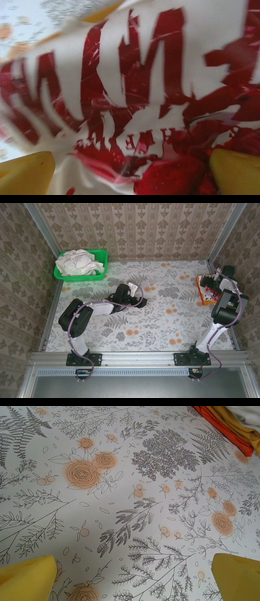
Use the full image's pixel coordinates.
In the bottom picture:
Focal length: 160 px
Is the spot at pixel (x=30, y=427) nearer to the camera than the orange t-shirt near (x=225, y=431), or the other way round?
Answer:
spot at pixel (x=30, y=427)
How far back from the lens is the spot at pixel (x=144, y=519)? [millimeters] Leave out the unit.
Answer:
202
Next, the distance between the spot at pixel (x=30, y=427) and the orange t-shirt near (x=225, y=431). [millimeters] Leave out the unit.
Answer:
409
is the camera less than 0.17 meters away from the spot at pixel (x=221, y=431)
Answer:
nope
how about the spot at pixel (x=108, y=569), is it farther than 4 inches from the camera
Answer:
yep
